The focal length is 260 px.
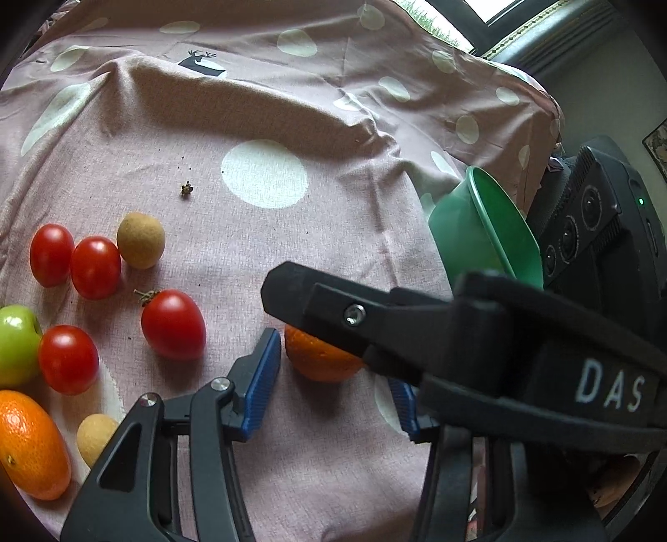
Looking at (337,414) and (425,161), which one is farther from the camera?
(425,161)

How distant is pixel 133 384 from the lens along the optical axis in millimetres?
78

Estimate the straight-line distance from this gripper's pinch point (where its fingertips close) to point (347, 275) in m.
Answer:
0.049

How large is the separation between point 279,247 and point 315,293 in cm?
8.5

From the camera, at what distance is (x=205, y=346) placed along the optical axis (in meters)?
0.104

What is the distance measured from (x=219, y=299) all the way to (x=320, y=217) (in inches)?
3.71

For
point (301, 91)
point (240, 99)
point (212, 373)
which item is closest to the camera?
point (212, 373)

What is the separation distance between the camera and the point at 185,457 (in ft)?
0.246

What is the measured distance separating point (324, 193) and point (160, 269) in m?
0.131

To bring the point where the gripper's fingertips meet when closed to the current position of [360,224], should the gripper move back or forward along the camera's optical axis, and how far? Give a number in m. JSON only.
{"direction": "forward", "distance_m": 0.061}

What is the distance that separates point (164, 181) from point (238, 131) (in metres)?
0.075

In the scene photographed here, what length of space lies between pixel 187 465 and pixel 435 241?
0.223 metres

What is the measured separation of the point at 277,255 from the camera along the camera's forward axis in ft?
0.482

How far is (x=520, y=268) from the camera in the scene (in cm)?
27.4

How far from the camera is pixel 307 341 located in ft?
0.347

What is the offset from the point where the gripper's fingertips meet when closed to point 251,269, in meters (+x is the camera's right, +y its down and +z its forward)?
(-0.045, -0.037, 0.004)

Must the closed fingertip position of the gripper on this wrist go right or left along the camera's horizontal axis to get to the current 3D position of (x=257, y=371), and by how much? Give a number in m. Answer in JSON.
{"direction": "left", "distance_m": 0.029}

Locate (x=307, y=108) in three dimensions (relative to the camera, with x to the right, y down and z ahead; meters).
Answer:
(-0.023, -0.138, 0.183)

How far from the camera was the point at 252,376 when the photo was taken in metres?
0.085

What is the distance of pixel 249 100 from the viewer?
159 mm

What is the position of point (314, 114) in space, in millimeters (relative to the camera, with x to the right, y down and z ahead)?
(-17, -134, 187)

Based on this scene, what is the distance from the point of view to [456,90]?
16.45 inches

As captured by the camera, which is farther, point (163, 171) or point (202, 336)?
point (163, 171)

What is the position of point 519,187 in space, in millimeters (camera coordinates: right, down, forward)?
(468, -216, 498)

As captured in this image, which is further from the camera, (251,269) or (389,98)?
(389,98)

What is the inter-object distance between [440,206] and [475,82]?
50.7 cm

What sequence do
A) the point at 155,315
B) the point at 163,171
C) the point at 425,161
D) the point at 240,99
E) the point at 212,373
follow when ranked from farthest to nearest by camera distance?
the point at 425,161 → the point at 240,99 → the point at 163,171 → the point at 212,373 → the point at 155,315
